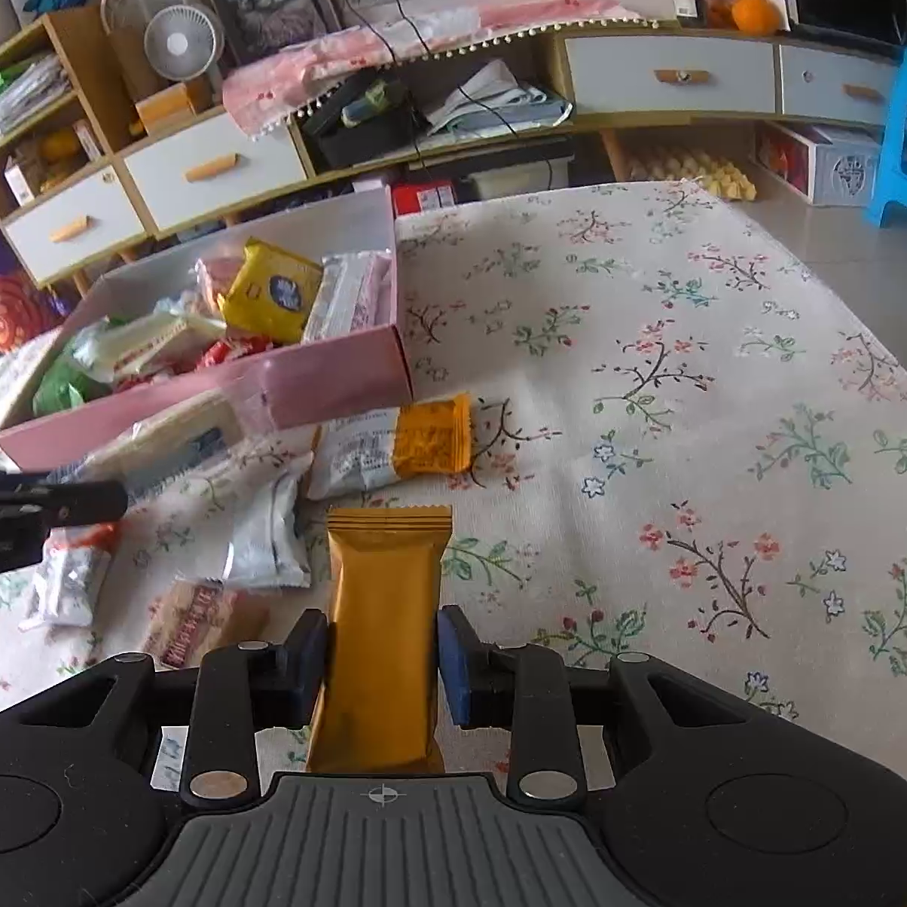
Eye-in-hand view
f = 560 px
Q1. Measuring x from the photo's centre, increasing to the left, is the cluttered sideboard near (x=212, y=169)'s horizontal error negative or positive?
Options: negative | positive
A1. positive

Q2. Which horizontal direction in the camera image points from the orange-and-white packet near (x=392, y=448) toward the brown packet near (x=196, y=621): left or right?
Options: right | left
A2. left

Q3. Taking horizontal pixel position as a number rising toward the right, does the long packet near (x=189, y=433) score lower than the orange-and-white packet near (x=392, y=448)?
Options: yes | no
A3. yes

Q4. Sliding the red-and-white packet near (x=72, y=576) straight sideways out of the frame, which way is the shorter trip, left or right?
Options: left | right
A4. left

